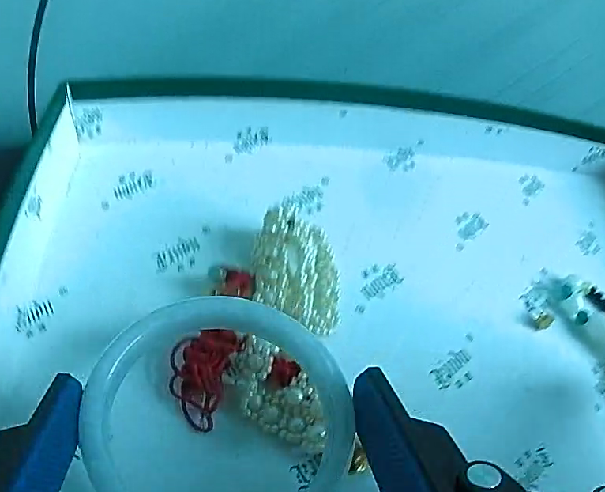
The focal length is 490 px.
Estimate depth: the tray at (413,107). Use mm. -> 215
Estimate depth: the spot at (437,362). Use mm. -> 163
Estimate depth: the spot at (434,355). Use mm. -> 164
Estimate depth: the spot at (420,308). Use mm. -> 176
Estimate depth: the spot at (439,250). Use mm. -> 197
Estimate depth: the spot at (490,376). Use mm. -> 163
